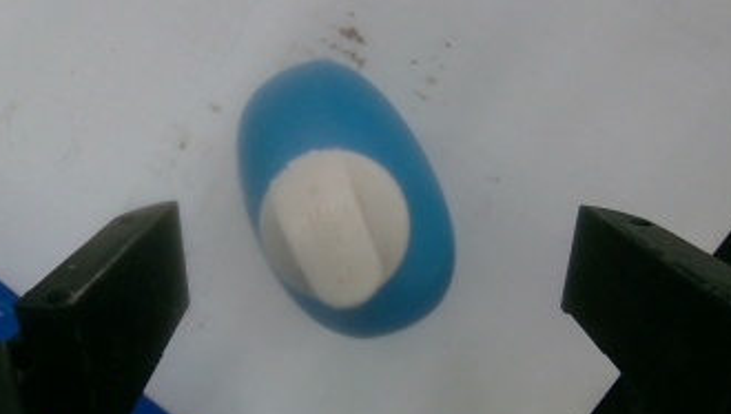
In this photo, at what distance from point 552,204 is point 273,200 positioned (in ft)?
0.720

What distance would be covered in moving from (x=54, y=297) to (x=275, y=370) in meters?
0.250

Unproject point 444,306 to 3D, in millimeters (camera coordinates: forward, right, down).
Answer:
(289, 46, 59)

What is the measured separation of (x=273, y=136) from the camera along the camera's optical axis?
0.120m

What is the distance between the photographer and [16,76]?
303 millimetres

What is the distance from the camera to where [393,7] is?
0.285m

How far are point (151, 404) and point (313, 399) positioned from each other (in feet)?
0.352

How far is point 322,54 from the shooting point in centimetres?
28.9

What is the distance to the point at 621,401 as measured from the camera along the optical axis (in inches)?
11.20

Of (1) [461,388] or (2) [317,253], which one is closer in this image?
(2) [317,253]

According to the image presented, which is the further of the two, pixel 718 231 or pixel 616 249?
pixel 718 231

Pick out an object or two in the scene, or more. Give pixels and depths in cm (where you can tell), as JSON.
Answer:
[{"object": "white cap", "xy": [335, 224], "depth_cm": 9.5}, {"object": "bottle", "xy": [410, 189]}]

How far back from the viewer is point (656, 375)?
8.1cm

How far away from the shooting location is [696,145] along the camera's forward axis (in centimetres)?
27.7

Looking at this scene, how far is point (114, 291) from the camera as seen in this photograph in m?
0.073

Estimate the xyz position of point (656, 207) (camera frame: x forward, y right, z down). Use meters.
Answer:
(0.280, 0.161, 0.000)

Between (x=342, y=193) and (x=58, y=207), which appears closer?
(x=342, y=193)

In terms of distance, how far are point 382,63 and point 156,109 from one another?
5.71 inches
